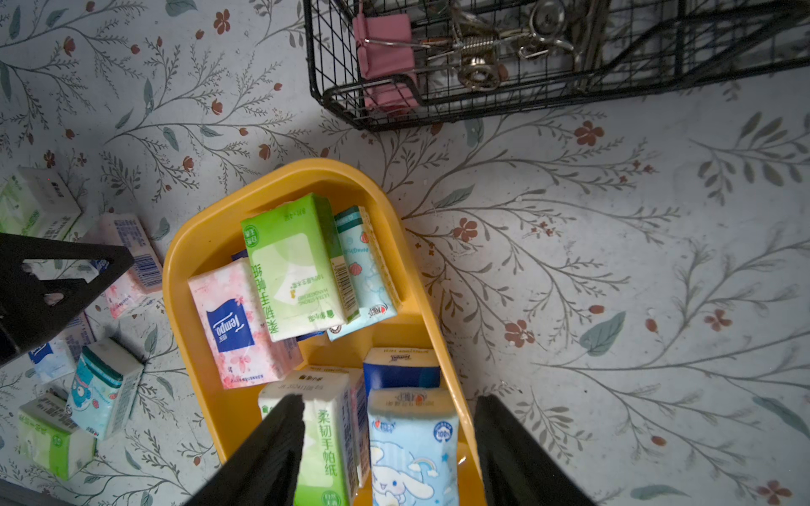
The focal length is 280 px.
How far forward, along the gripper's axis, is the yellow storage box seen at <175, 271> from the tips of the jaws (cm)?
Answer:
9.9 centimetres
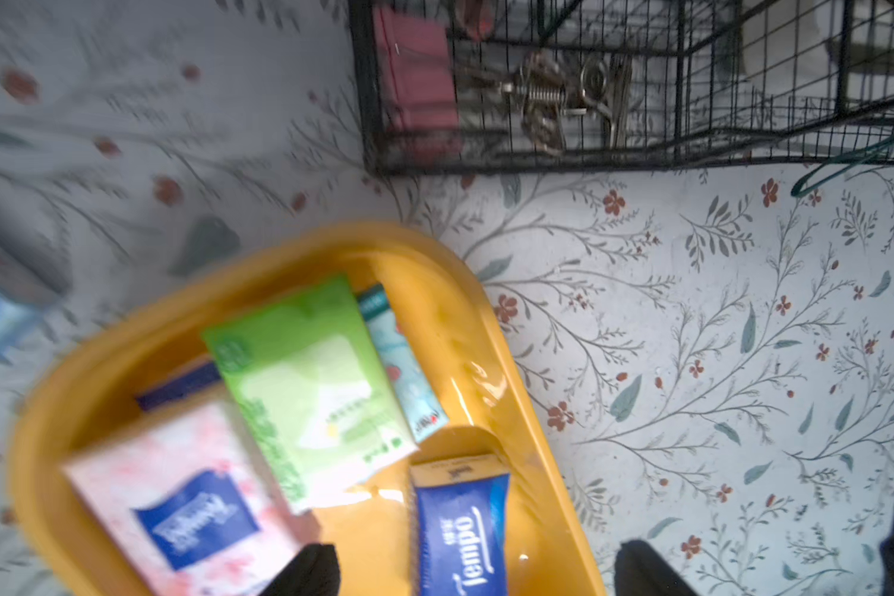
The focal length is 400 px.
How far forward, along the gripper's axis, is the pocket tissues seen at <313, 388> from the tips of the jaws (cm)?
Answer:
5.7 centimetres
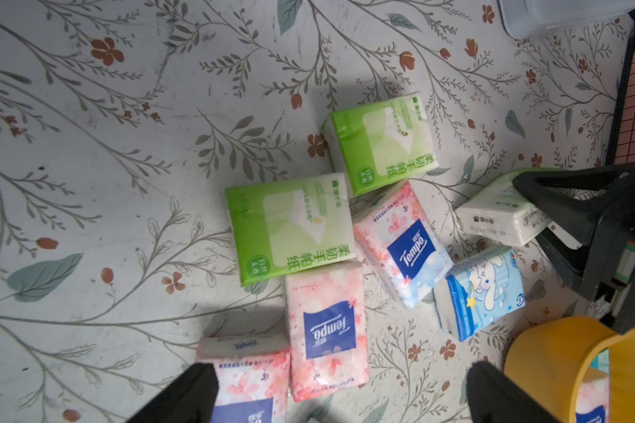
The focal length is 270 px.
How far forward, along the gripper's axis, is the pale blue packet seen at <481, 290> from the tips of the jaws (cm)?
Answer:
10.5 centimetres
